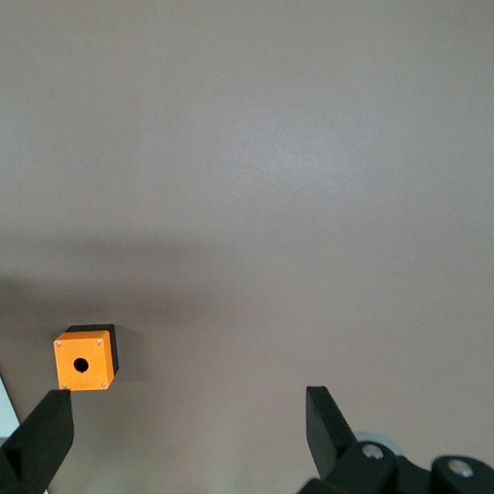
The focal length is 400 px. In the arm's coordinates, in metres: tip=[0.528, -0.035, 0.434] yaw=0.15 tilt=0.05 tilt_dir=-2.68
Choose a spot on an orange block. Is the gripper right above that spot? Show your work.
Orange block: pixel (85, 349)
Where the gripper would land: (220, 249)
Error right in the image ≈ -0.189 m
Error up in the image ≈ -0.131 m
Image right, in the arm's axes = (cos(yaw), sin(yaw)) = (cos(0.15), sin(0.15)) = (0.989, 0.149)
Image up, in the arm's axes = (-sin(yaw), cos(yaw)) = (-0.149, 0.989)
Move = error right * image right + error up * image up = -0.189 * (0.989, 0.149) + (-0.131) * (-0.149, 0.989) = (-0.167, -0.158) m
Goal = tip + move = (0.528, -0.035) + (-0.167, -0.158) = (0.361, -0.193) m
Length of the move = sqrt((-0.167)^2 + (-0.158)^2) = 0.230 m
Lined up (within 0.02 m)? 0.230 >= 0.02, so no
